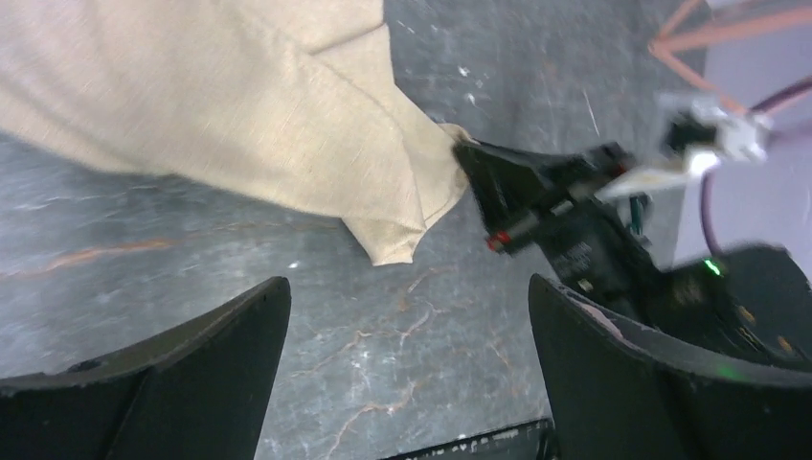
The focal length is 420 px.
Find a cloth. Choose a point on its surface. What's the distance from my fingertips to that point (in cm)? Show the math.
Where the fingertips would meet: at (407, 283), depth ≈ 14.9 cm
Cloth: at (235, 93), depth ≈ 23.6 cm
Forward = object depth − fingertip depth = 23.6 − 14.9 = 8.7 cm
Right of the fingertips ≈ -10.0 cm
Down from the fingertips ≈ -9.8 cm
Distance = √(forward² + right² + down²) = √(8.7² + (-10.0)² + (-9.8)²) = 16.5 cm
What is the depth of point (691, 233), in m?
0.769
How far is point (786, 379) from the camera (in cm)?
5.6
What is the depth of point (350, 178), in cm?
27.9
